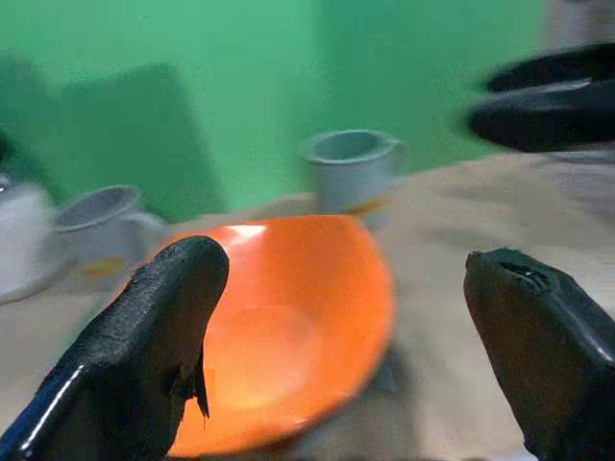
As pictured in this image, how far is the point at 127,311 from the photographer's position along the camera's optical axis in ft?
0.210

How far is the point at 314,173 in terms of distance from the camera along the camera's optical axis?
0.375 m

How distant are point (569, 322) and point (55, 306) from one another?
442mm

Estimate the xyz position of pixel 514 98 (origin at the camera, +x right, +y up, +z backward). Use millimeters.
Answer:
(96, 63, -180)

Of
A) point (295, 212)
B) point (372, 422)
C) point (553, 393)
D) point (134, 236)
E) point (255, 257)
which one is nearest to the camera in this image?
point (553, 393)

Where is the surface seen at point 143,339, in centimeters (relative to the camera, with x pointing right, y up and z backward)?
(-2.6, -1.7, -6.1)

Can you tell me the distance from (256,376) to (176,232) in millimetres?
260

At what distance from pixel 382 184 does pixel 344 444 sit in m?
0.243

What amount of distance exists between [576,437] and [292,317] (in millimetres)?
246

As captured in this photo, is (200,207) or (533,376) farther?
(200,207)

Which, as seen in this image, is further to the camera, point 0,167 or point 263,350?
point 0,167

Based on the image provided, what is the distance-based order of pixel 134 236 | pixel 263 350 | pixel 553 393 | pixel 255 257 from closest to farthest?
pixel 553 393, pixel 263 350, pixel 255 257, pixel 134 236

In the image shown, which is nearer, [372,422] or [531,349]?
[531,349]

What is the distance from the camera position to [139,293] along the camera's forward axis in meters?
0.068

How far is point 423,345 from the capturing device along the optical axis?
271mm

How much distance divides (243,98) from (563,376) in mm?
409

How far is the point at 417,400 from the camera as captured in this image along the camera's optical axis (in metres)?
0.239

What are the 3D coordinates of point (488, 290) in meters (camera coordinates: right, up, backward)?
(0.041, -0.013, -0.088)

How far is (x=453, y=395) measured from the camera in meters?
0.238

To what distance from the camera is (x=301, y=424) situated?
0.559ft

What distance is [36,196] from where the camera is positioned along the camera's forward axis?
0.418m

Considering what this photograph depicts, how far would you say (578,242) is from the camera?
0.332m
